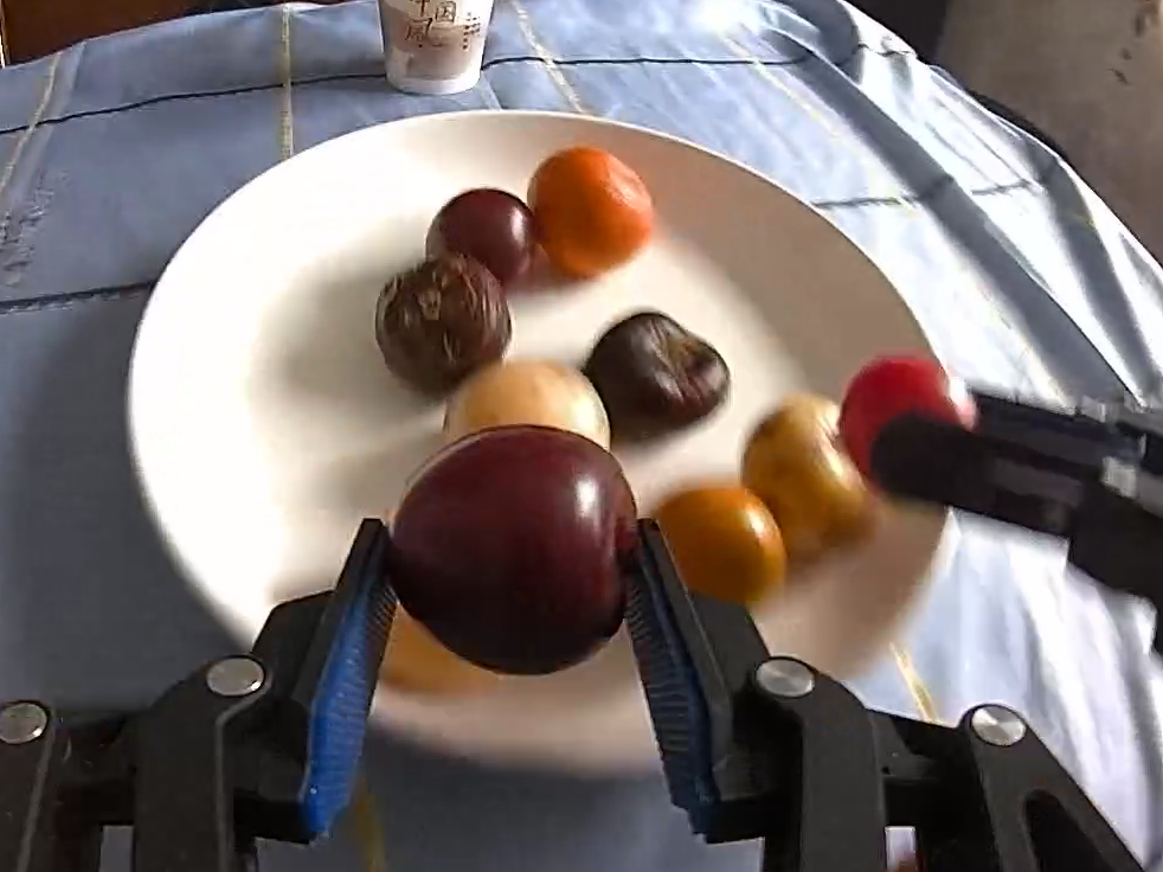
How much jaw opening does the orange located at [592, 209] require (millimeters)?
43 mm.
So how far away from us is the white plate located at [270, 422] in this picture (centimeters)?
21.0 cm.
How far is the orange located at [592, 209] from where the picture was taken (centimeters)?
24.5 cm.
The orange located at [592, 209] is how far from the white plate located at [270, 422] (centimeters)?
12.7 cm.
